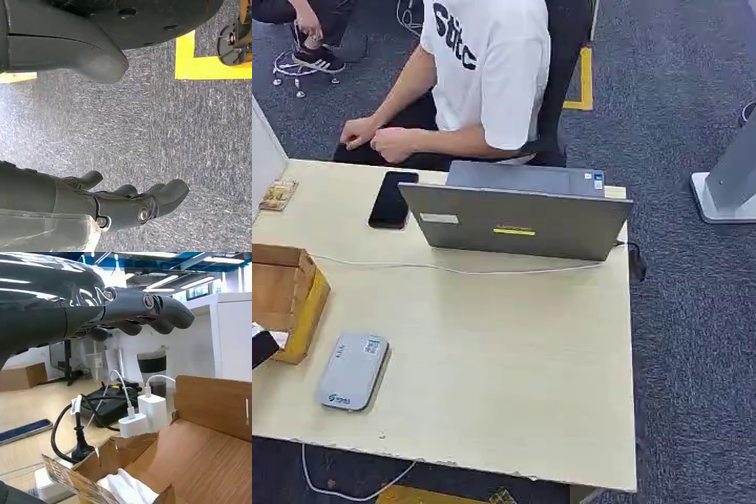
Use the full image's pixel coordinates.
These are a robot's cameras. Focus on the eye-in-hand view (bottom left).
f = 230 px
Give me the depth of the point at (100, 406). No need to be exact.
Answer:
Approx. 0.56 meters
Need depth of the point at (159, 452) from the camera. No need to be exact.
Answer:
Approx. 0.26 meters
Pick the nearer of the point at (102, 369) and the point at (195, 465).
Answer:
The point at (195, 465)
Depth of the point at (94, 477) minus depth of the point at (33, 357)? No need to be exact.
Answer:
Approx. -1.28 meters
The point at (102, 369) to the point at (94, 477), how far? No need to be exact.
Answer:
Approx. 0.98 meters
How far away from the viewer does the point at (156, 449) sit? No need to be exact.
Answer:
Approx. 0.27 meters
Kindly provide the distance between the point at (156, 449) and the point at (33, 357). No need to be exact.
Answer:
Approx. 1.43 meters
